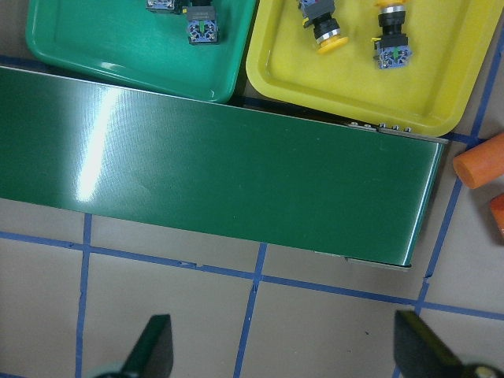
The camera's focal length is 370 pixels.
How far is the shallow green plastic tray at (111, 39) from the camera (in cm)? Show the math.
True span ≈ 24.8 cm
Edge pixels: (31, 51), (242, 51)
Span in pixels = 242 − 31 = 211 px
Distance from the camera = focal length × true span / span in pixels = 370 × 24.8 / 211 = 43.5 cm
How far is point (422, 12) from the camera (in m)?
0.432
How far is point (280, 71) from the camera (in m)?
0.451
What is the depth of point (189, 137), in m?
0.406
